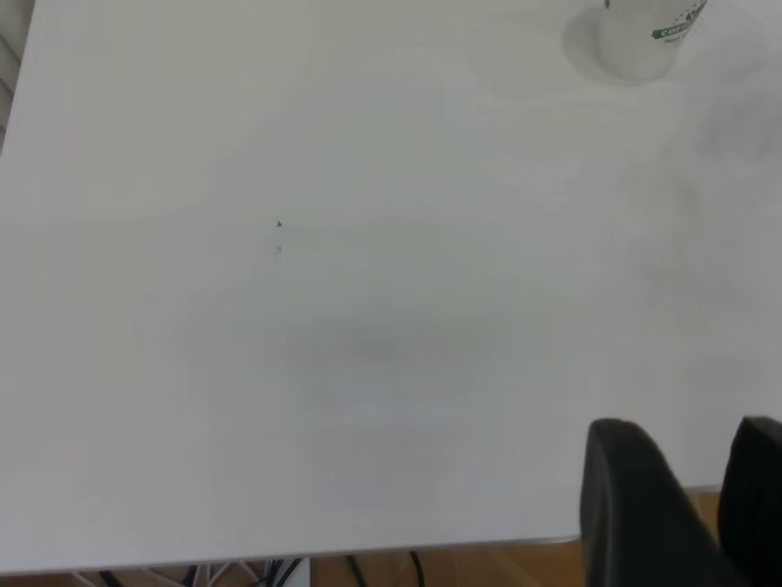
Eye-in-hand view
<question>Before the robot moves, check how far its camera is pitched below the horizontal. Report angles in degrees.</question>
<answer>63°</answer>
